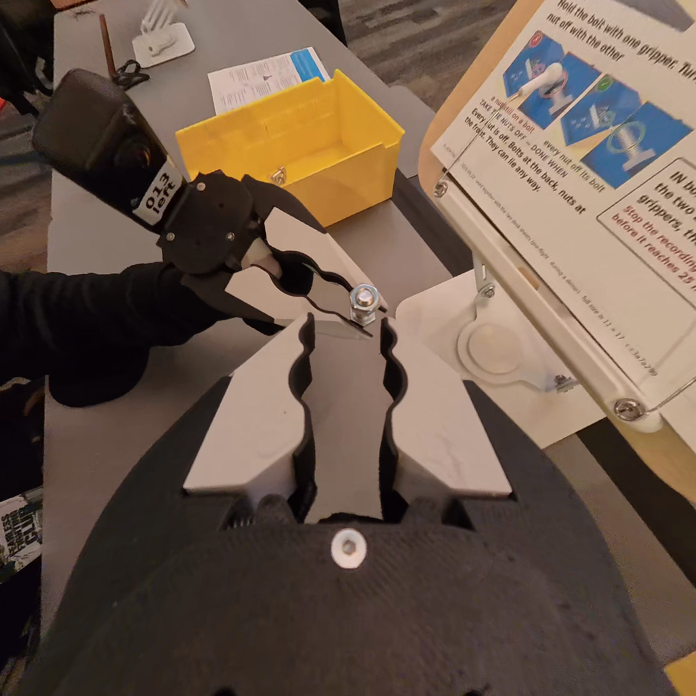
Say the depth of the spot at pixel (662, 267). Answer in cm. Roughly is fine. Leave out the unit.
15
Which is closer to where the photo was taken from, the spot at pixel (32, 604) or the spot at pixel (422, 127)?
spot at pixel (32, 604)
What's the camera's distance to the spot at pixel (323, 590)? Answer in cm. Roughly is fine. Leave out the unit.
4
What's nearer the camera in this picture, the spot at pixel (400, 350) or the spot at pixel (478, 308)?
spot at pixel (400, 350)
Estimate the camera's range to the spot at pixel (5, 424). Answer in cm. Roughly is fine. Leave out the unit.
37
